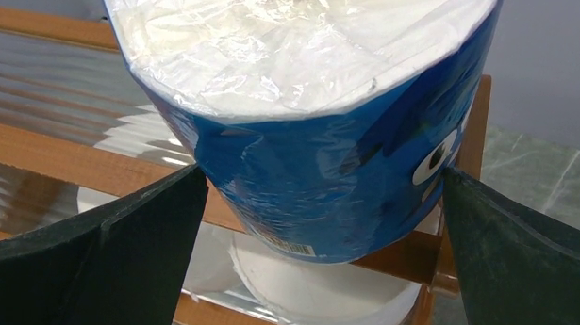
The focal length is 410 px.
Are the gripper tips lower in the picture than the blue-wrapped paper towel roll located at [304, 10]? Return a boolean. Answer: true
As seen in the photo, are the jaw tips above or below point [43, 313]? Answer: above
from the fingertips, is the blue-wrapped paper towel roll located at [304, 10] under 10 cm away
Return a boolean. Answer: true
